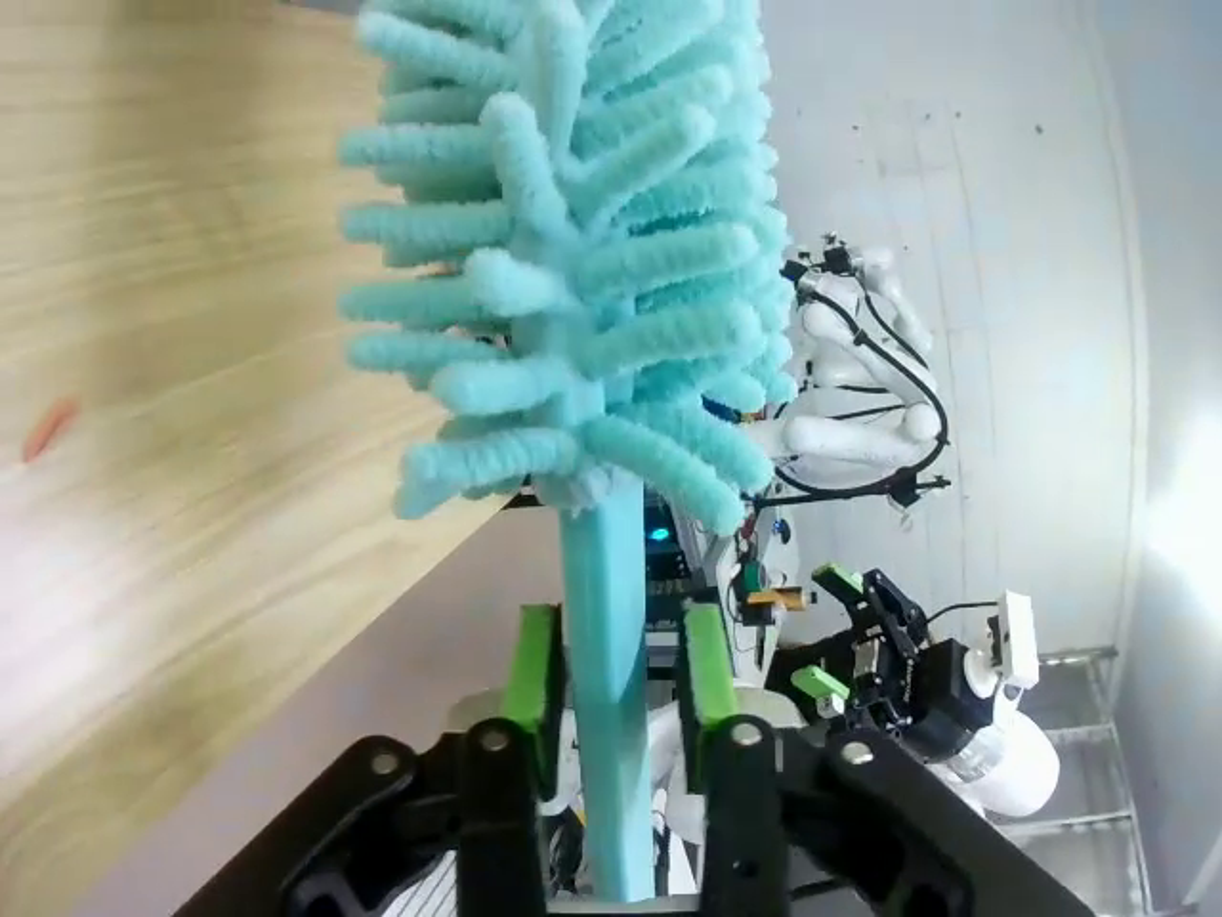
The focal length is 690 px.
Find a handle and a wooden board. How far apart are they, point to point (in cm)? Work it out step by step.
Handle: at (611, 650), depth: about 12.2 cm
Wooden board: at (174, 478), depth: about 13.9 cm
Difference across the image: about 10.6 cm
Depth difference = 13.9 - 12.2 = 1.7 cm
Distance = sqrt(difference across the image^2 + depth difference^2) = sqrt(10.6^2 + 1.7^2) = 10.7 cm
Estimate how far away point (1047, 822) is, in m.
2.57
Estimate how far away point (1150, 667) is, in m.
2.57
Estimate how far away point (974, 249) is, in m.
2.76
